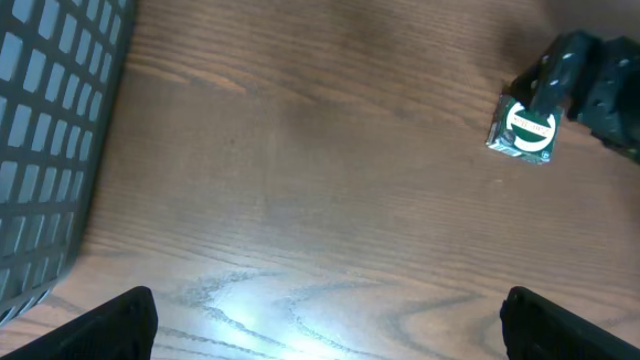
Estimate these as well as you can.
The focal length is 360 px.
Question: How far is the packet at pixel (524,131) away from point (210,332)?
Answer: Approximately 15.4 in.

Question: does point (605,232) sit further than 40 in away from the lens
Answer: No

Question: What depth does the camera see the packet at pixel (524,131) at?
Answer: It's about 14.8 in away.

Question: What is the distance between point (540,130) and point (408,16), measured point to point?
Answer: The distance is about 7.6 in.

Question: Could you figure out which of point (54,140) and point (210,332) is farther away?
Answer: I'd go with point (210,332).

